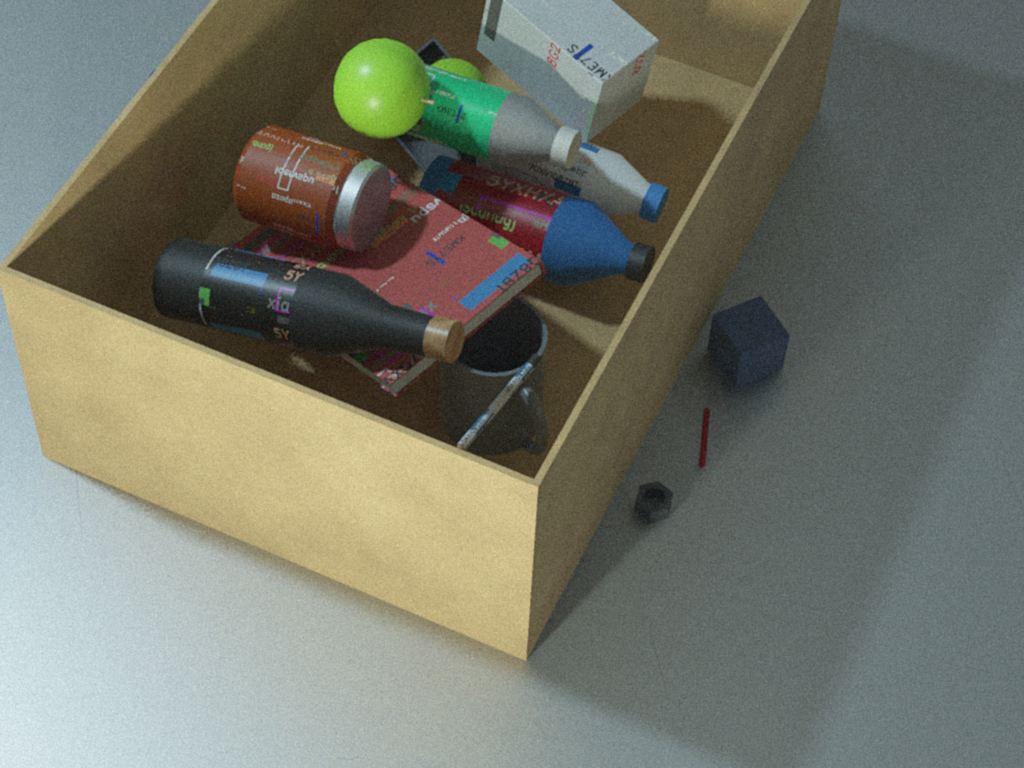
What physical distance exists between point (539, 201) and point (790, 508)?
305 millimetres

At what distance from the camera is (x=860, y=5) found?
6.485 ft

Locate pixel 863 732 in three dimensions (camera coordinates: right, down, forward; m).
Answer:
(0.245, 0.243, 1.542)

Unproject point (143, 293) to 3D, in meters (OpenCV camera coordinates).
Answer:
(-0.285, -0.070, 1.712)

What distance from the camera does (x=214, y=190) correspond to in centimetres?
176.8

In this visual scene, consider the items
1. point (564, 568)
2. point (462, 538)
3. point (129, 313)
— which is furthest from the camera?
point (129, 313)

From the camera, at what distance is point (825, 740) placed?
1.538 meters

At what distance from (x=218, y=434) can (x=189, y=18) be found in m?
0.558

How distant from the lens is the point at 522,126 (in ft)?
5.475

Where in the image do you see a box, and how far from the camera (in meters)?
(571,56), 1.693 meters

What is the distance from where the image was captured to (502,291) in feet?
5.231

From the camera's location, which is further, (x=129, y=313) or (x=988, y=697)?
(x=129, y=313)

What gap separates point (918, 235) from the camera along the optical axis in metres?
1.817

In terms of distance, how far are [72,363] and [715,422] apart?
1.610ft

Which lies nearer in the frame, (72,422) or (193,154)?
(72,422)

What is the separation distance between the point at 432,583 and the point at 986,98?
0.708 meters

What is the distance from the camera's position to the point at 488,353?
1.692 metres

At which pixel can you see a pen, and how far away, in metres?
[498, 402], 1.571 metres

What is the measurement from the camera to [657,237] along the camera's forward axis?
180.3 cm
